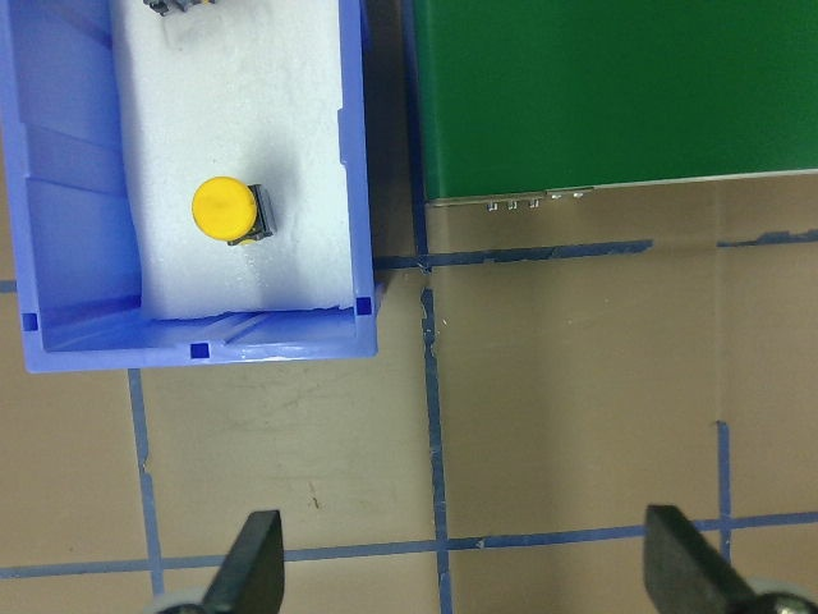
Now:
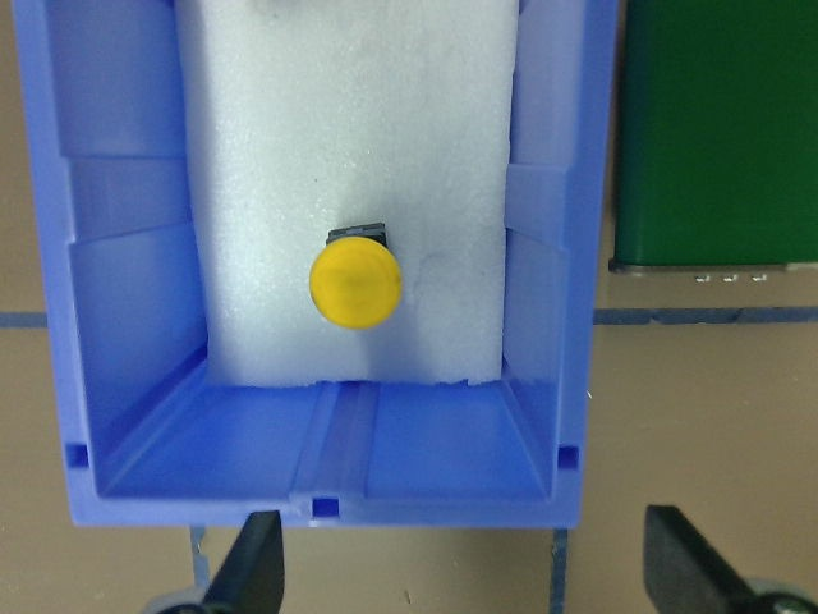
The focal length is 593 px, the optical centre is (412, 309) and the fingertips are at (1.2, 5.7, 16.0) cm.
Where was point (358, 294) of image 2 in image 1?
[223, 213]
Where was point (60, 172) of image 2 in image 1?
[19, 131]
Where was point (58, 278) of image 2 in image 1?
[18, 200]
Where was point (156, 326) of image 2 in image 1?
[96, 260]
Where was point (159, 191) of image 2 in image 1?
[100, 168]
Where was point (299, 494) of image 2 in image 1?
[182, 343]
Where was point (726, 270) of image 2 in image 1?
[504, 198]
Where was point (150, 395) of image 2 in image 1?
[91, 306]
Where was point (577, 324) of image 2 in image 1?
[356, 214]
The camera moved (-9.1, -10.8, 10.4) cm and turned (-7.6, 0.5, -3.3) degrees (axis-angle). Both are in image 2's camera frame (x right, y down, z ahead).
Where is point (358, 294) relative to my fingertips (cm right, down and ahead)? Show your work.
Match in image 1: (223, 213)
Lens distortion: small
With the camera's turn undone = (223, 213) rotated by (7.6, -0.5, 3.3) degrees = (219, 118)
Disparity in y = 118 - 294 = -176 px
Pixels from centre = 118 - 309 = -191 px
Depth = (focal length * move down - pixels from centre * move ahead) / disparity = (593 * (-10.8) - (-191) * 10.4) / (-176) = (-6404.4 - (-1986.4)) / (-176) = -4418 / (-176) = 25.1 cm
Right of the camera = (x - centre x) * depth / focal length = (358 - 412) * 25.1 / 593 = -2.3 cm
Down from the camera = (y - centre y) * depth / focal length = (294 - 309) * 25.1 / 593 = -0.6 cm
From the fingertips = (right, down, depth) - fingertips = (-2.3, -0.6, 25.1) - (1.2, 5.7, 16.0) = (-3.5, -6.3, 9.1) cm
If I closed now, would that point be between the fingertips? no
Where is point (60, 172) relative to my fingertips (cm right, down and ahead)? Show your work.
Match in image 1: (19, 131)
Lens distortion: small
With the camera's turn undone = (19, 131) rotated by (7.6, -0.5, 3.3) degrees = (4, 15)
Disparity in y = 15 - 172 = -157 px
Pixels from centre = 15 - 309 = -294 px
Depth = (focal length * move down - pixels from centre * move ahead) / disparity = (593 * (-10.8) - (-294) * 10.4) / (-157) = (-6404.4 - (-3057.6)) / (-157) = -3346.8 / (-157) = 21.3 cm
Right of the camera = (x - centre x) * depth / focal length = (60 - 412) * 21.3 / 593 = -12.6 cm
Down from the camera = (y - centre y) * depth / focal length = (172 - 309) * 21.3 / 593 = -4.9 cm
From the fingertips = (right, down, depth) - fingertips = (-12.6, -4.9, 21.3) - (1.2, 5.7, 16.0) = (-13.8, -10.6, 5.3) cm
If I closed now, would that point be between the fingertips? no
